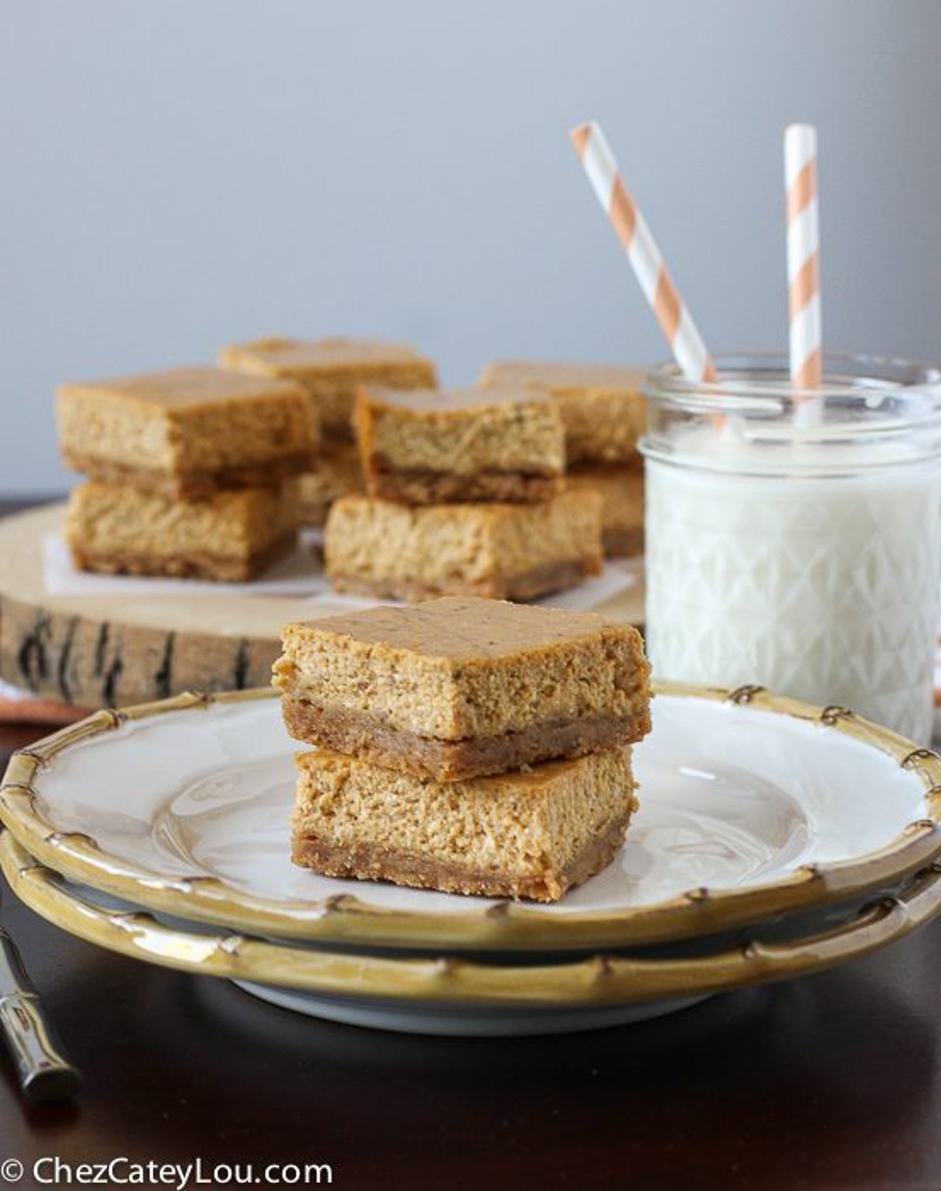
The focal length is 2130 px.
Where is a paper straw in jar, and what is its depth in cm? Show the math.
Pixel: (802, 254)
Edges: (798, 125), (805, 387)
Apparent size = √((805 - 798)² + (387 - 125)²) = 262 px
True size ≈ 6.4 cm
Distance from the camera = focal length · true size / apparent size = 2130 · 6.4 / 262 = 52.0 cm
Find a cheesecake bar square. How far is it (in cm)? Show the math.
Pixel: (465, 684)
Edges: (274, 681), (649, 688)
Apparent size = √((649 - 274)² + (688 - 681)²) = 375 px
True size ≈ 7.4 cm
Distance from the camera = focal length · true size / apparent size = 2130 · 7.4 / 375 = 42.0 cm
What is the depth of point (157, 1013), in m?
0.399
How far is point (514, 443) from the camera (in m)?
0.675
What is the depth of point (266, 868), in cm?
42.6
